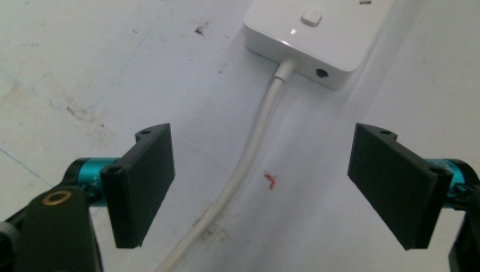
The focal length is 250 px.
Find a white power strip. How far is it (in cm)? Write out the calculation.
Location: (320, 31)
Edges: (246, 44), (371, 44)
Span in the image = 371 - 246 = 125 px
True span ≈ 8.8 cm
Depth = focal length * true span / span in the image = 250 * 8.8 / 125 = 17.6 cm
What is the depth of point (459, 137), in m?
0.170
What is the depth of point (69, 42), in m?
0.219
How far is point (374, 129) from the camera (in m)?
0.099
